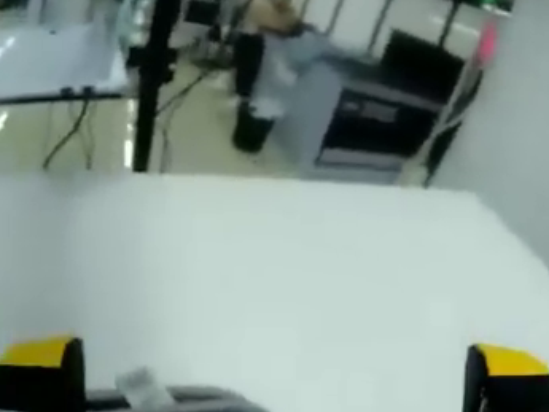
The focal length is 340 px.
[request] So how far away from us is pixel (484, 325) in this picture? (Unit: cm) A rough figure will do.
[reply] ~38 cm
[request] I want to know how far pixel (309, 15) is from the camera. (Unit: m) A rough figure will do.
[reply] ~4.68 m
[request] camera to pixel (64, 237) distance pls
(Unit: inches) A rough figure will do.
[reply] ~12 in
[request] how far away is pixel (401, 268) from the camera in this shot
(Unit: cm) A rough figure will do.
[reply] ~43 cm
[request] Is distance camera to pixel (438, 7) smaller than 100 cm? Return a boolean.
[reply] false
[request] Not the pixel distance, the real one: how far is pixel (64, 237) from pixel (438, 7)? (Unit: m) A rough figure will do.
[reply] ~3.92 m
